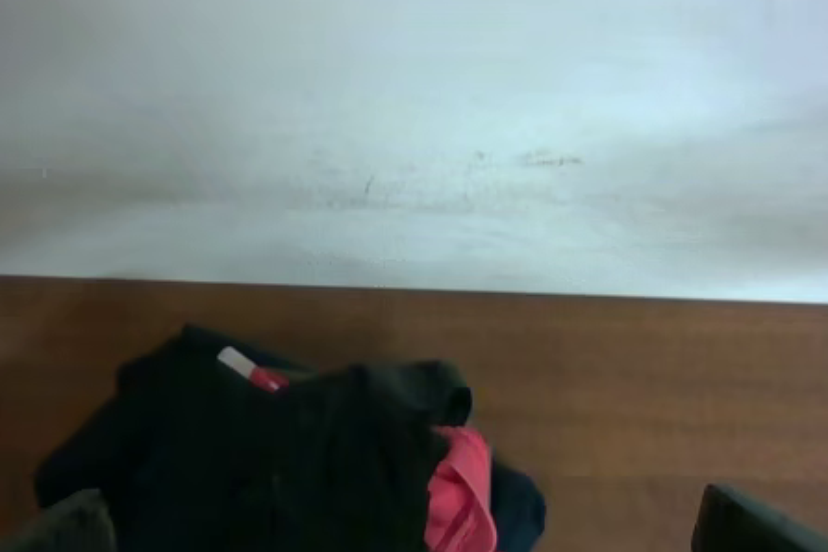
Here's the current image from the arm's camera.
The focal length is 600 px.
Lateral shift needed to align the end effector with the black garment seen at column 262, row 484 in cm? No need to be exact.
left by 7 cm
Suppose you drive the end effector forward by 8 cm. Would you still come up short of the black garment seen at column 262, row 484?
yes
